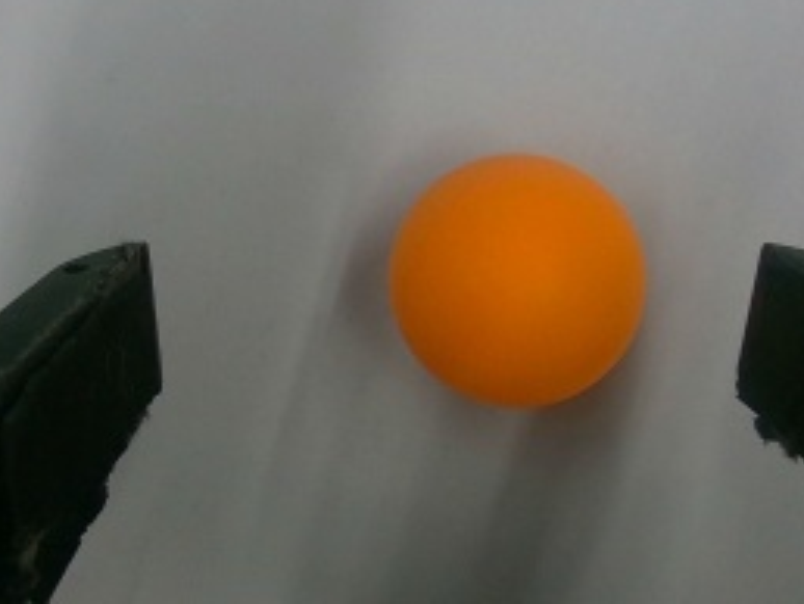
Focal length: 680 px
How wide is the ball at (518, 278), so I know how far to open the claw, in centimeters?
Maybe 3.9 centimeters.
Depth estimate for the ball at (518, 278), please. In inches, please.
Somewhere near 3.8 inches.
